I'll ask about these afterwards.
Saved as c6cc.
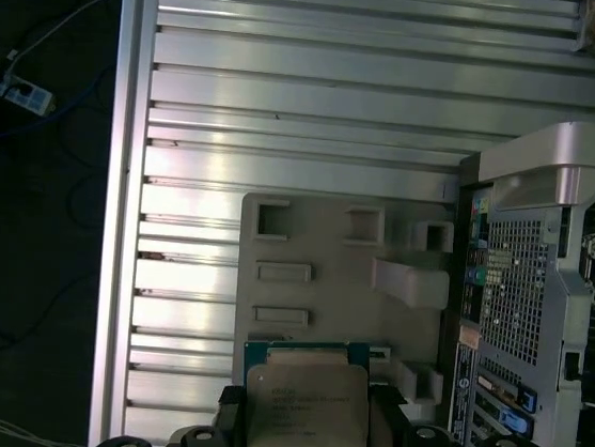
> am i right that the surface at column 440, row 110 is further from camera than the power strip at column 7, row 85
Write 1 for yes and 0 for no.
0
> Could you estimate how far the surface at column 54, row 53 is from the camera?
about 1.2 m
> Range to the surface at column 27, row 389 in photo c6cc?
about 1.2 m
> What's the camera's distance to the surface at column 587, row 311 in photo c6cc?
about 0.3 m
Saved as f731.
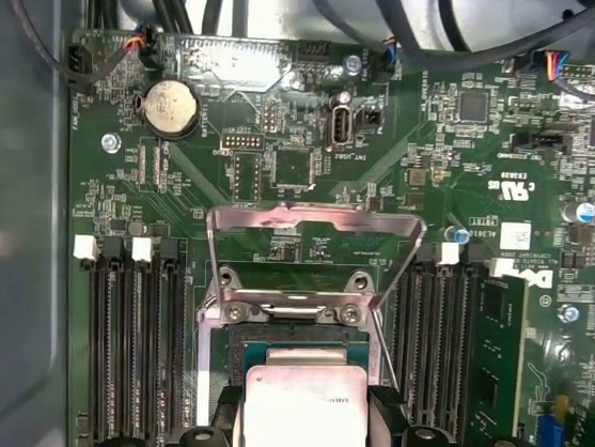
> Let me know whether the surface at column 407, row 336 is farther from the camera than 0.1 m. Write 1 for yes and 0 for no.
1
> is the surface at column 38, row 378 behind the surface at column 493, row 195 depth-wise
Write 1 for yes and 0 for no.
0
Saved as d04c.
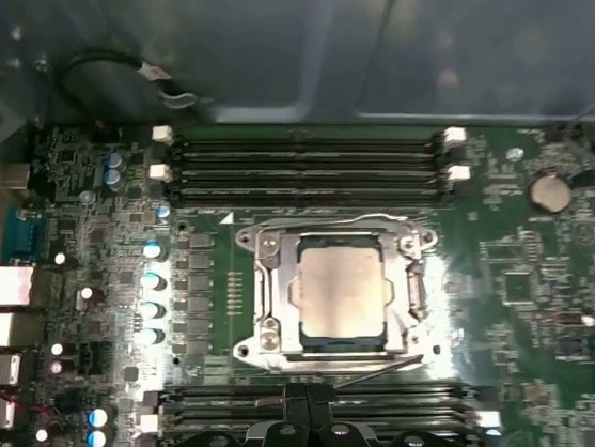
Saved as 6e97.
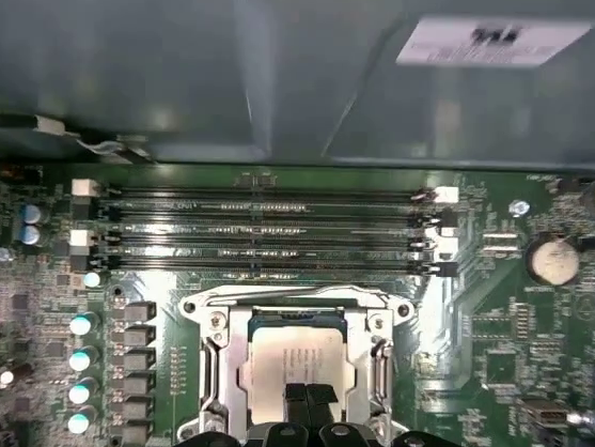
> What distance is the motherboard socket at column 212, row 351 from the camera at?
about 0.2 m
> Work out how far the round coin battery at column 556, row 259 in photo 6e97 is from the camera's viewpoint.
about 0.2 m
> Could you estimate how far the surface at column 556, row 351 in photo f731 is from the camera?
about 0.2 m
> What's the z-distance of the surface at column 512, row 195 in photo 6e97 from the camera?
about 0.2 m
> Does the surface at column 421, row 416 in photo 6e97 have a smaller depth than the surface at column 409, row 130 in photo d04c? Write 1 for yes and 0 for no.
1
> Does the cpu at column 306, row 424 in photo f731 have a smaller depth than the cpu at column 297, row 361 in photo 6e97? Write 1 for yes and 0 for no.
1
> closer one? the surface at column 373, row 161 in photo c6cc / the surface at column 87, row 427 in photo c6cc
the surface at column 373, row 161 in photo c6cc
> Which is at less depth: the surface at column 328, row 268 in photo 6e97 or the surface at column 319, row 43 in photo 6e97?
the surface at column 319, row 43 in photo 6e97
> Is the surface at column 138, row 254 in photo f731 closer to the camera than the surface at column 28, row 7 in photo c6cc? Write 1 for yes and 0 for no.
1
